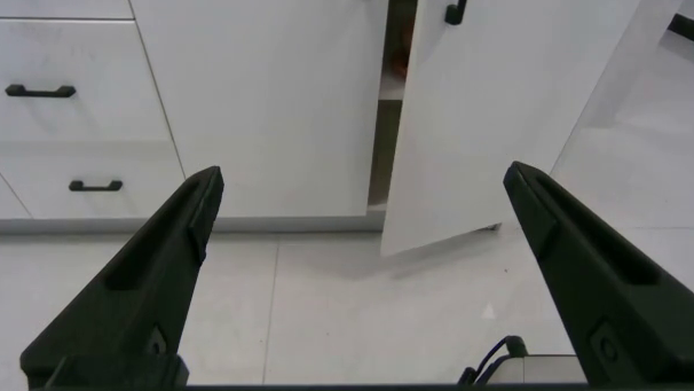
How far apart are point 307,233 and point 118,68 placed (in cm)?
53.9

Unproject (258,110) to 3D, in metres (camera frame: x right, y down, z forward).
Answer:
(-0.162, -0.154, 0.685)

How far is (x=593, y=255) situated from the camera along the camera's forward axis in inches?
3.46

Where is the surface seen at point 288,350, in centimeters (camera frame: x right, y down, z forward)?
(-11.7, 30.8, 73.8)

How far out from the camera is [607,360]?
8.3 cm

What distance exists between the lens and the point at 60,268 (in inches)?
33.68

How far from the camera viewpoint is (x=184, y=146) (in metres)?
0.720

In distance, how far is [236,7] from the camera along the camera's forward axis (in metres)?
0.572

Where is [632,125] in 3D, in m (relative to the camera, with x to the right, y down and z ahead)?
(1.078, -0.263, 1.431)

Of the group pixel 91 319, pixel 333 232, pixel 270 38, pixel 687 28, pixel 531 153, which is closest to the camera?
pixel 91 319

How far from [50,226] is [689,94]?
239.8cm

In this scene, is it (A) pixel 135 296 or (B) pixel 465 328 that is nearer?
(A) pixel 135 296

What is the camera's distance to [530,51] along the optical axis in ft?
2.038

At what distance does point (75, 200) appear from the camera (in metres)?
0.801

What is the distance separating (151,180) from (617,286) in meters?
0.832

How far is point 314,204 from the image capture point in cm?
84.3

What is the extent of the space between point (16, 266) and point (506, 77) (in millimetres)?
1126

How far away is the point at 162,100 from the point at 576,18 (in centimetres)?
70.3

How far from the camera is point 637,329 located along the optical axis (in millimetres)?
73

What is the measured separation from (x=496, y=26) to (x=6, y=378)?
1050mm

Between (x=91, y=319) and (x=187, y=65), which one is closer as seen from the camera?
(x=91, y=319)

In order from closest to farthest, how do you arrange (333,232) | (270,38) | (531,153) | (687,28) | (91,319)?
(91,319)
(270,38)
(531,153)
(333,232)
(687,28)

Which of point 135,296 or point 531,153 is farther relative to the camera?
point 531,153
